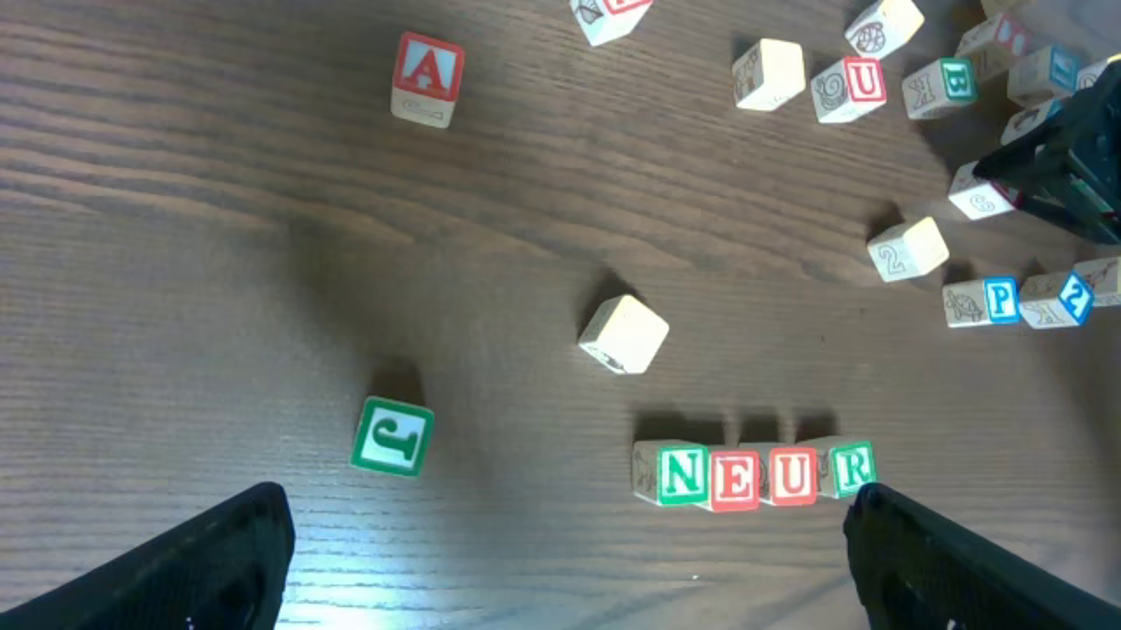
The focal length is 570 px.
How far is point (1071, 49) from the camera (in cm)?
48.0
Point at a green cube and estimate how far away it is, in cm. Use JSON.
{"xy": [394, 427], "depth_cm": 24.8}
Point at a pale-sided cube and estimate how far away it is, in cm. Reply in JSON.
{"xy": [768, 70], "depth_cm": 33.4}
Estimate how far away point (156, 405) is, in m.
0.246
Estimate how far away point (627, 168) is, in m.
0.332
